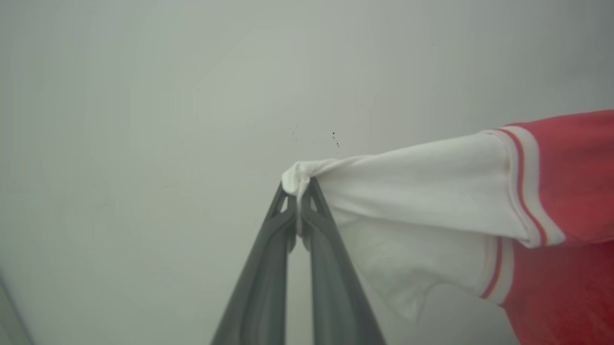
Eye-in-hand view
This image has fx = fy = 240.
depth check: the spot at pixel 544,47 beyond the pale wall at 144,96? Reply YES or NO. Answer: YES.
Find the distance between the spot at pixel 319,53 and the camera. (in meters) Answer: 0.474 m.
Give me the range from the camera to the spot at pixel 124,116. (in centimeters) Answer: 43.4 cm.
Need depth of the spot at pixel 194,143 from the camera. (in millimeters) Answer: 465 mm.
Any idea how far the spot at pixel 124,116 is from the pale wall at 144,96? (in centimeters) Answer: 5.3 cm.
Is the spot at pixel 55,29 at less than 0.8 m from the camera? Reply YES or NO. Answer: YES.
